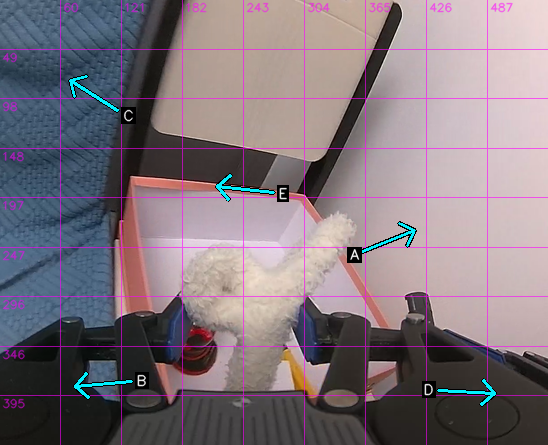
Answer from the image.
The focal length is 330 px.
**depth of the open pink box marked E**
roughly 502 millimeters

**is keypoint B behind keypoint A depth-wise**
nope

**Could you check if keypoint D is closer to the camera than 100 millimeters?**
yep

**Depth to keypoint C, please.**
roughly 330 millimeters

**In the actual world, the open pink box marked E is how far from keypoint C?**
roughly 266 millimeters

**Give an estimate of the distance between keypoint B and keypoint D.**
roughly 91 millimeters

